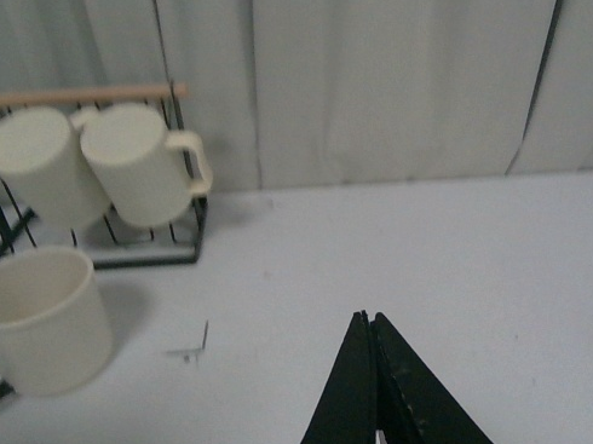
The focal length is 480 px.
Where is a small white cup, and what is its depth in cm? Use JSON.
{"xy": [32, 148], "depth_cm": 40.5}
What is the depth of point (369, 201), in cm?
61.5
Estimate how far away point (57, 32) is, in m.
0.49
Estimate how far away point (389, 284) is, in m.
0.48
